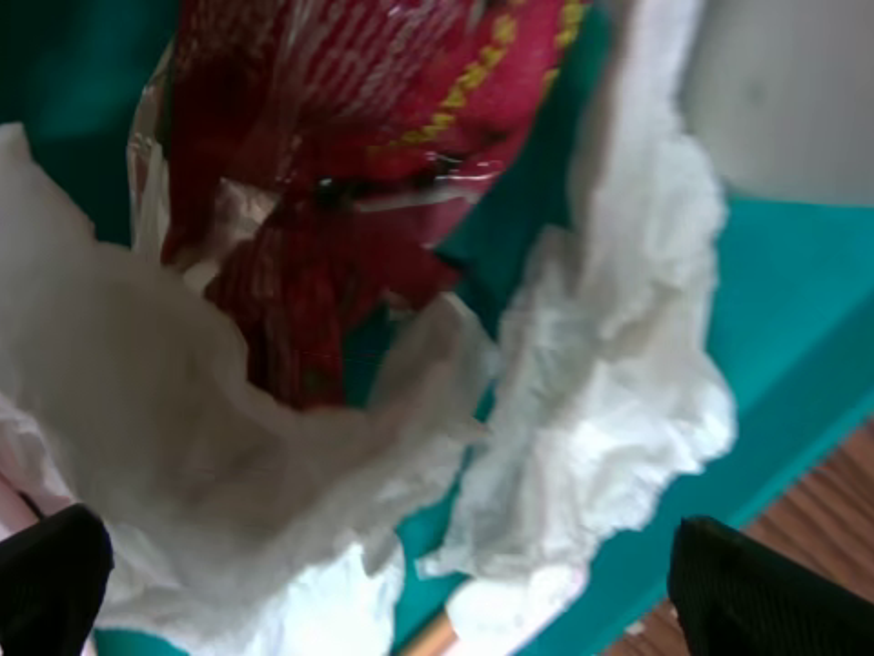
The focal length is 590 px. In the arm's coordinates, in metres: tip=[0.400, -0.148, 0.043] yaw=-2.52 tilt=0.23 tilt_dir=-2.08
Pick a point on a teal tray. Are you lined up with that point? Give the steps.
Teal tray: at (845, 292)
Where the gripper would land: (343, 398)
Offset right in the picture ≈ 0.132 m
Offset up in the picture ≈ 0.021 m
Picture right, in the arm's axes = (cos(yaw), sin(yaw)) = (cos(-2.52), sin(-2.52)) = (-0.813, -0.582)
Picture up, in the arm's axes = (-sin(yaw), cos(yaw)) = (0.582, -0.813)
Move = offset right × picture right + offset up × picture up = 0.132 × (-0.813, -0.582) + 0.021 × (0.582, -0.813) = (-0.095, -0.094) m
New position = tip + move = (0.400, -0.148) + (-0.095, -0.094) = (0.305, -0.242) m
Length of the move = √((-0.095)² + (-0.094)²) = 0.134 m
Lined up (within 0.02 m)? 0.134 ≥ 0.02, so no
